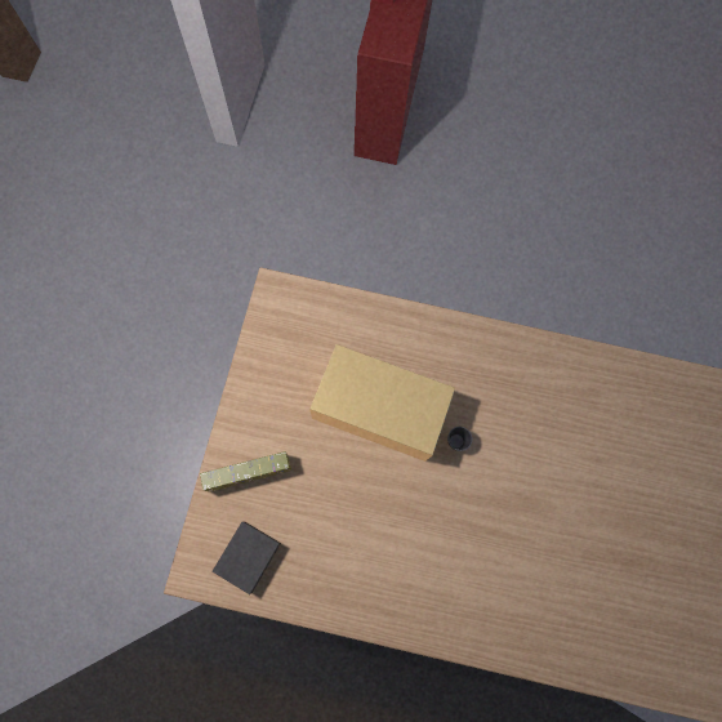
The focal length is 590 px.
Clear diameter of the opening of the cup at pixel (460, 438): 4.4cm
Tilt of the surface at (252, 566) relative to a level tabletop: 0°
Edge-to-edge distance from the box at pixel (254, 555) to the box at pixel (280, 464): 7.2cm
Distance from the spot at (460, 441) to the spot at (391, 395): 19.4cm
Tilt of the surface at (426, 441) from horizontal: 0°
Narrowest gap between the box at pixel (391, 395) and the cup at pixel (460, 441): 2.3cm
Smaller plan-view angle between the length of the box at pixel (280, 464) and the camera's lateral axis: 15°
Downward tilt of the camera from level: 74°
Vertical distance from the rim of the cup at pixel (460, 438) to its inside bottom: 3.7cm
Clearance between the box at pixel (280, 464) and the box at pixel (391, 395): 8.7cm
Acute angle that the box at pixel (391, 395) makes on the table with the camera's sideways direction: 20°
